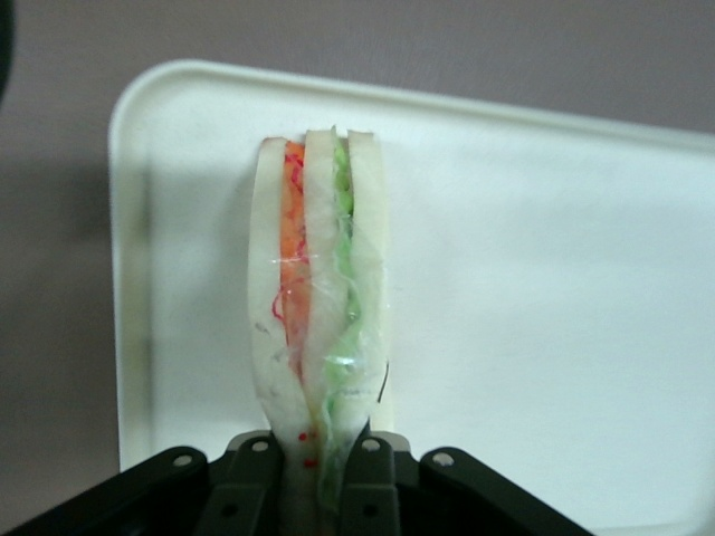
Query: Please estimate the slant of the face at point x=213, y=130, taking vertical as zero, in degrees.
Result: 90 deg
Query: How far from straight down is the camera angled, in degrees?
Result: 17 deg
